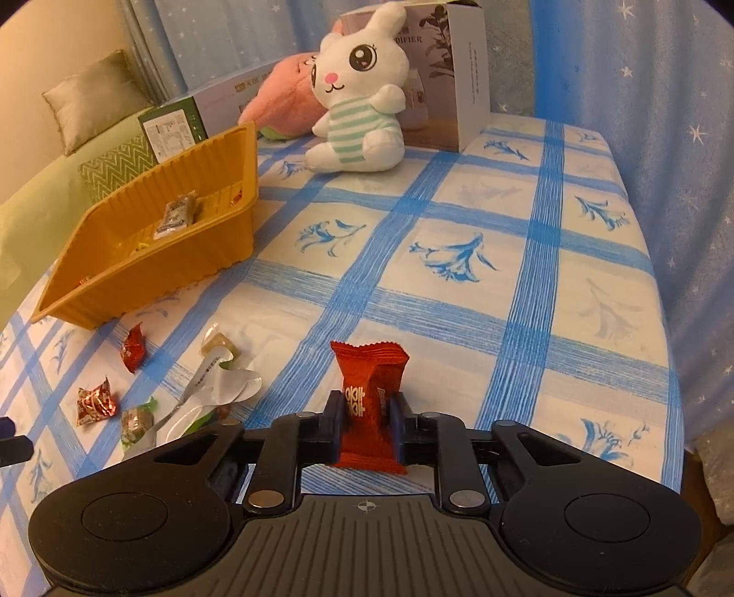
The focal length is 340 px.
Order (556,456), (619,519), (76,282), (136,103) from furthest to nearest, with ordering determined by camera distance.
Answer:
(136,103) → (76,282) → (556,456) → (619,519)

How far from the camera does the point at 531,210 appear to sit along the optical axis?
0.267 meters

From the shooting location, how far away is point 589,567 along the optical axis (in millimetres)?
34

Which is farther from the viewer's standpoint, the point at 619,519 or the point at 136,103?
the point at 136,103

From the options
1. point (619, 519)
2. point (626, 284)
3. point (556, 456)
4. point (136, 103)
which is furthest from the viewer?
point (136, 103)

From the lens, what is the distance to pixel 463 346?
0.647ft

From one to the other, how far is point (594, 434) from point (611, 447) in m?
0.013

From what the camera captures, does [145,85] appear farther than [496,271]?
Yes

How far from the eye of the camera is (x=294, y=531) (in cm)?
4.9

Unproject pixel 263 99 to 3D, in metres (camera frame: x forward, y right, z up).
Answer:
(0.392, -0.144, 0.303)

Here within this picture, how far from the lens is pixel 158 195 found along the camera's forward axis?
360mm

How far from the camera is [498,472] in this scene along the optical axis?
0.077 metres

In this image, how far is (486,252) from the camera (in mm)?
242

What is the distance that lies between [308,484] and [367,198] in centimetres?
25.3

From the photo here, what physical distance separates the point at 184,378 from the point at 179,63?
1393mm

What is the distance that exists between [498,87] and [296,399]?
530mm

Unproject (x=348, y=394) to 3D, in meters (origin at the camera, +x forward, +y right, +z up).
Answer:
(0.137, -0.007, -0.031)

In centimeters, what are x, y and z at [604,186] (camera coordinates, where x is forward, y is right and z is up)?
(27.7, 24.9, 13.7)

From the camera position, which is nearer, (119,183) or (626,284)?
(626,284)

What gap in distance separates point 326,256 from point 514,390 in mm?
173

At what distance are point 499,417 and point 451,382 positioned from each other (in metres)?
0.034

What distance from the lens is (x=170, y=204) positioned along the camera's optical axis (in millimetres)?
354

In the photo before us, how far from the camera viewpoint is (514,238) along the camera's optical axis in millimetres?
247
